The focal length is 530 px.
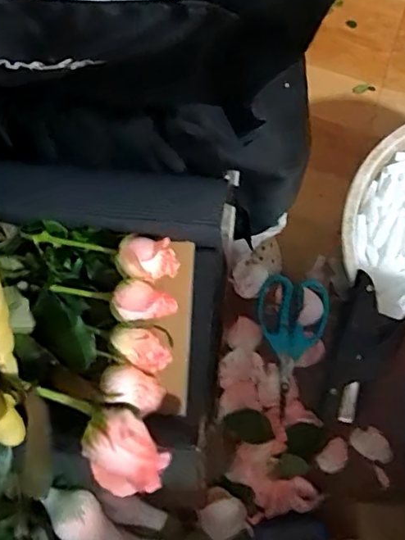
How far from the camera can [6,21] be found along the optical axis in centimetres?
23.8

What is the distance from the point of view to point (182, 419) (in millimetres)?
449

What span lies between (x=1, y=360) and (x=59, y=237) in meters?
0.12

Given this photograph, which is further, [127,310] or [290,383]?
[290,383]

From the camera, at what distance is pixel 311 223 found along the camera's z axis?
1.55m

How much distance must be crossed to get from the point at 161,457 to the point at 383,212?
0.95 m

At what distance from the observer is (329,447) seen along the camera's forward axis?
1.850 ft

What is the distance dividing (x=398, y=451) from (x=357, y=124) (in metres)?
1.23

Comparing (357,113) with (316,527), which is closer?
(316,527)

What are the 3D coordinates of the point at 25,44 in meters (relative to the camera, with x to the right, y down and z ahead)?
(-0.088, -0.112, 0.259)

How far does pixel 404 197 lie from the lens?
1.15 m

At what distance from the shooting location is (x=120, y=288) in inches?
17.06

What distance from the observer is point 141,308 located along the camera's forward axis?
42.8cm

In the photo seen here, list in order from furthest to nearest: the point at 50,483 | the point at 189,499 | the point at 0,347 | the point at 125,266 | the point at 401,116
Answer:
the point at 401,116, the point at 189,499, the point at 50,483, the point at 125,266, the point at 0,347

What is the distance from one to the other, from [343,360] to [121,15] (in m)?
0.44

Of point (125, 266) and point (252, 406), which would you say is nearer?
point (125, 266)

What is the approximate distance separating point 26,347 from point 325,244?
1.19 m

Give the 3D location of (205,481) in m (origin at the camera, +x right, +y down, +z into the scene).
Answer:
(0.005, 0.208, 0.573)

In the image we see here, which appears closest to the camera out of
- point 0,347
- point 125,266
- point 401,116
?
point 0,347

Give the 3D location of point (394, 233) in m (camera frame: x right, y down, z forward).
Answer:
(0.428, -0.082, 1.156)

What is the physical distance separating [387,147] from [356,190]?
0.12 meters

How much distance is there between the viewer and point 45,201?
0.44 meters

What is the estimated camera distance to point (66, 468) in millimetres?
507
